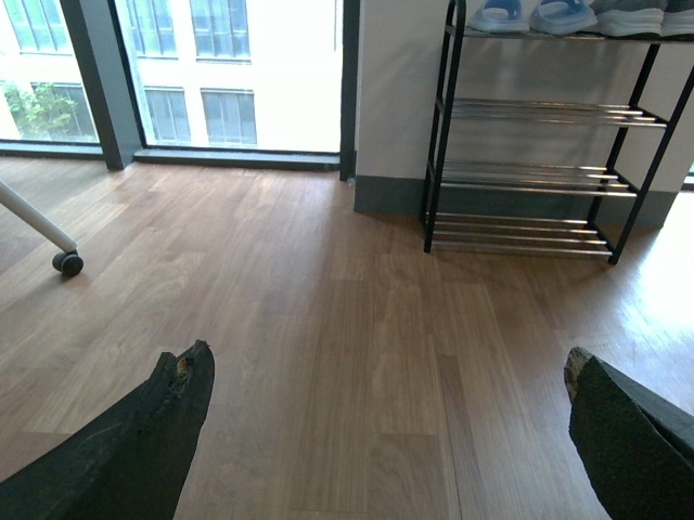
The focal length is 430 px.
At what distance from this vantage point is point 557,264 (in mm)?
1067

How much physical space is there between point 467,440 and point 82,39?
166.2 cm

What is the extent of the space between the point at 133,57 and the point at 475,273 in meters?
1.459

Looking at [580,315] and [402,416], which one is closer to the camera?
[402,416]

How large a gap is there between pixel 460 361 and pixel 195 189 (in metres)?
1.080

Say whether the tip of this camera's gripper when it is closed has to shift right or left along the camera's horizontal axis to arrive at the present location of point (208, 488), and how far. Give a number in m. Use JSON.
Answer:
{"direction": "left", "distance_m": 0.196}

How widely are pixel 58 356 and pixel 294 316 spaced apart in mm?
436

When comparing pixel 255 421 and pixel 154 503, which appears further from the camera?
pixel 255 421

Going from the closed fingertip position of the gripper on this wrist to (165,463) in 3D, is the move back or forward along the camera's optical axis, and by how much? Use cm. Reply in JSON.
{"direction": "back", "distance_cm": 2.3}

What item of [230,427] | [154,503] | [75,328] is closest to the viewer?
[154,503]

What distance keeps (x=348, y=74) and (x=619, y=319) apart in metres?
1.061

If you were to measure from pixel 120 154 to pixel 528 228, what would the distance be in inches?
57.32

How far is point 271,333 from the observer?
84.1cm

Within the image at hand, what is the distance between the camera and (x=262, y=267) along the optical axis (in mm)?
1046

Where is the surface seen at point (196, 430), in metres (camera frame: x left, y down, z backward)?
(0.031, 0.034, -0.090)

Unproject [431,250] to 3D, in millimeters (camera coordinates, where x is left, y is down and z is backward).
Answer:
(-220, -40, -1126)

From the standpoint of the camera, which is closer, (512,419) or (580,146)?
(512,419)

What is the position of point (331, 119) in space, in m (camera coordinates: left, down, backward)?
(0.058, -0.559, -1.650)

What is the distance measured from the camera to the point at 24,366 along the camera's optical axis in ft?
2.487

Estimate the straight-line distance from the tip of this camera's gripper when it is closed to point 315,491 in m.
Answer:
0.561

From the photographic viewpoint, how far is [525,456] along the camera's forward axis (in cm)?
62.8

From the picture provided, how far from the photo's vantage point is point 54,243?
1.044 meters

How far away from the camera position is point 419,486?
58.9cm

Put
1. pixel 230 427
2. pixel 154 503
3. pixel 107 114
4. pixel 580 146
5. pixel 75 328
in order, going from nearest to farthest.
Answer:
pixel 154 503, pixel 230 427, pixel 75 328, pixel 580 146, pixel 107 114

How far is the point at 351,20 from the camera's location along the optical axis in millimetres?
1330

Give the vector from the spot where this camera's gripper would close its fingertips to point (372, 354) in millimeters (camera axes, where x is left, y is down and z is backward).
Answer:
(-39, 142, -694)

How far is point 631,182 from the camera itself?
3.977ft
